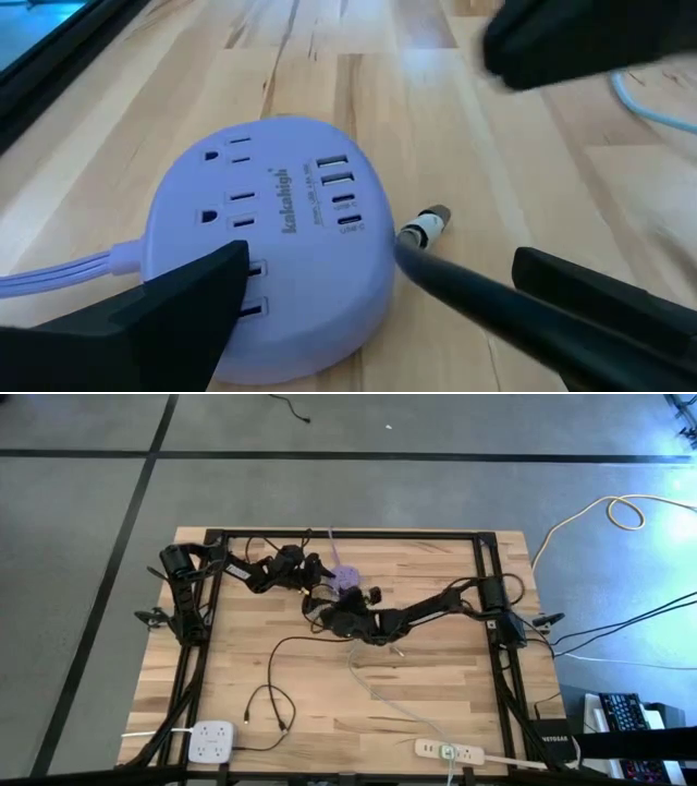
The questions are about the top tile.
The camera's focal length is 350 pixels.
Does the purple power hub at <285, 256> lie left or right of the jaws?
left

